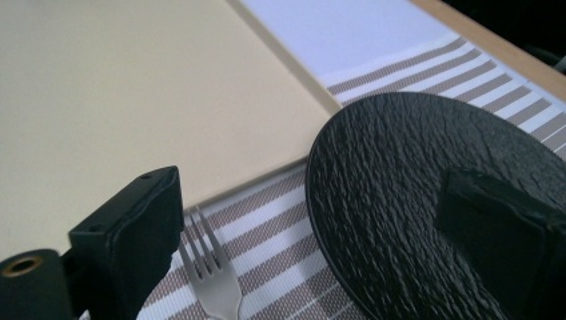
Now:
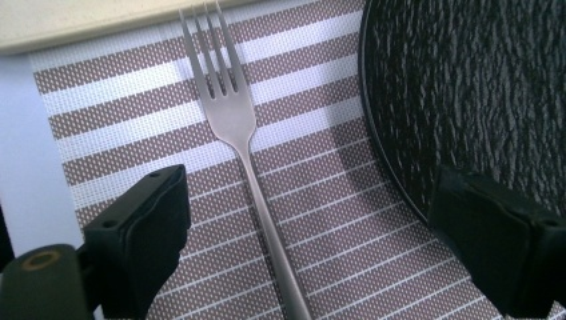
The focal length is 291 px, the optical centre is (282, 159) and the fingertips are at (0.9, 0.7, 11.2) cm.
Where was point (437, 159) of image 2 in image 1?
[402, 286]
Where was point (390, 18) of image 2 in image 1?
[326, 186]
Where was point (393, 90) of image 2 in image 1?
[345, 237]
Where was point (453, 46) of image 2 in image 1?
[380, 192]
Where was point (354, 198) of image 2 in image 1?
out of view
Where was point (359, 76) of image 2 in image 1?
[315, 234]
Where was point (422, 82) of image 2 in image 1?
[366, 224]
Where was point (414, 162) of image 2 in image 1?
[383, 293]
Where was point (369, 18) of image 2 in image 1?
[310, 189]
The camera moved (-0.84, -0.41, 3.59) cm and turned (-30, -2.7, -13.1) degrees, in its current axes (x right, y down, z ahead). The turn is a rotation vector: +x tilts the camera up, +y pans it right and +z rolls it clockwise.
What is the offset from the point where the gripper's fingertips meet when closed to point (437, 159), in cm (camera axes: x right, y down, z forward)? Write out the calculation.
In image 1: (402, 286)
Lens distortion: small
Without the rotation = (402, 286) rotated by (30, 2.7, 13.1) degrees = (393, 151)
Parallax in x = 393 - 437 = -44 px
Pixels from centre = 393 - 282 = 111 px
Depth = (focal length × move right - pixels from centre × move ahead) / parallax = (291 × (-0.84) - 111 × 3.59) / (-44) = (-244.44 - 398.49) / (-44) = -642.93 / (-44) = 14.6 cm
Right of the camera = (x - centre x) × depth / focal length = (437 - 282) × 14.6 / 291 = 7.8 cm
Down from the camera = (y - centre y) × depth / focal length = (159 - 159) × 14.6 / 291 = 0.0 cm
From the fingertips = (right, down, depth) - fingertips = (7.8, 0.0, 14.6) - (0.9, 0.7, 11.2) = (6.9, -0.7, 3.4) cm
Is that point where the fingertips would close? no
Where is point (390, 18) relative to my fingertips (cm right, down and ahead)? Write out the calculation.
In image 1: (326, 186)
Lens distortion: small
Without the rotation = (326, 186) rotated by (30, 2.7, 13.1) degrees = (356, 39)
Parallax in x = 356 - 390 = -34 px
Pixels from centre = 356 - 282 = 74 px
Depth = (focal length × move right - pixels from centre × move ahead) / parallax = (291 × (-0.84) - 74 × 3.59) / (-34) = (-244.44 - 265.66) / (-34) = -510.1 / (-34) = 15.0 cm
Right of the camera = (x - centre x) × depth / focal length = (390 - 282) × 15.0 / 291 = 5.6 cm
Down from the camera = (y - centre y) × depth / focal length = (18 - 159) × 15.0 / 291 = -7.3 cm
From the fingertips = (right, down, depth) - fingertips = (5.6, -7.3, 15.0) - (0.9, 0.7, 11.2) = (4.7, -8.0, 3.8) cm
Is that point where the fingertips would close? no
